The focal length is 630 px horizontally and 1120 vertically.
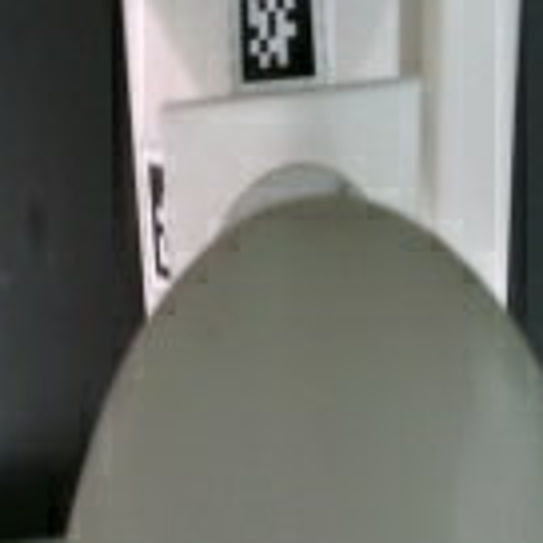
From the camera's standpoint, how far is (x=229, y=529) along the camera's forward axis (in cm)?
6.7

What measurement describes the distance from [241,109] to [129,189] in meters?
0.074

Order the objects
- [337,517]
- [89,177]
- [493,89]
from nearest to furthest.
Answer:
1. [337,517]
2. [493,89]
3. [89,177]

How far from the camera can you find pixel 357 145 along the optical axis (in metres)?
0.138

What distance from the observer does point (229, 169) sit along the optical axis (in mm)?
138

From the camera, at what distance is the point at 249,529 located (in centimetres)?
6.7

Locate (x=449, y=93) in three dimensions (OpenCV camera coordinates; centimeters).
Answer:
(4.8, -2.7, 16.9)

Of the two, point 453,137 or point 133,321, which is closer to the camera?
point 453,137

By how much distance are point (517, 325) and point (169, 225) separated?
0.131 m

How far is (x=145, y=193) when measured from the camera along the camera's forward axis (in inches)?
7.47

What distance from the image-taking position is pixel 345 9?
0.585ft

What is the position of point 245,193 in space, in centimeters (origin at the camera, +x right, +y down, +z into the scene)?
(-0.6, -1.0, 13.7)

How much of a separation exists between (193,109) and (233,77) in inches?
1.64

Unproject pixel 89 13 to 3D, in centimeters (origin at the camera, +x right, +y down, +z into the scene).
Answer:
(-5.4, -4.3, 18.9)

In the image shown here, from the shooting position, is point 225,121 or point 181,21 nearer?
point 225,121

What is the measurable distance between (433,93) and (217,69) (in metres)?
0.060

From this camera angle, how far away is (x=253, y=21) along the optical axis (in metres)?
0.178

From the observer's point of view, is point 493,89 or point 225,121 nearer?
point 225,121

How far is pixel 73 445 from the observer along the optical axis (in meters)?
0.215

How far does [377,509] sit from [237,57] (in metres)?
0.121

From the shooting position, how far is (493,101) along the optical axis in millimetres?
169

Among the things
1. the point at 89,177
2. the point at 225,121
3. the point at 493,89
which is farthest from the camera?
the point at 89,177
